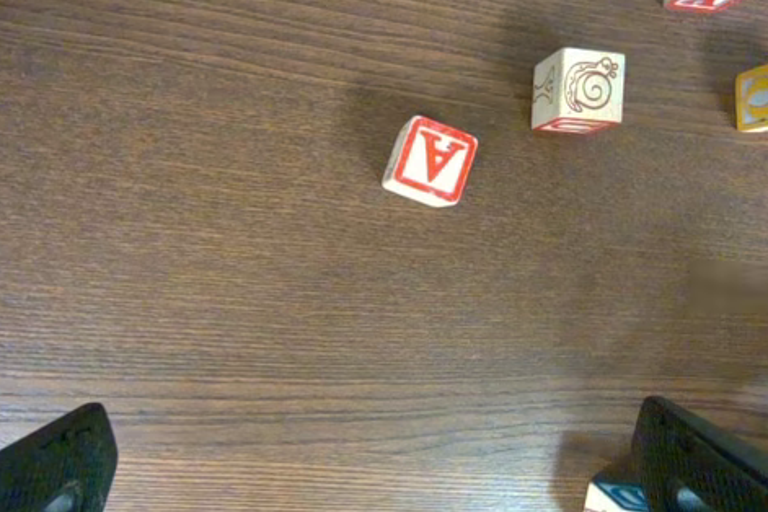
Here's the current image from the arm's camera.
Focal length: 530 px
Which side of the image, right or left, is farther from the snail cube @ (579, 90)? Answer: Left
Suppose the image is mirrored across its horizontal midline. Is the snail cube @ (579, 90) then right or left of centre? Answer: Right
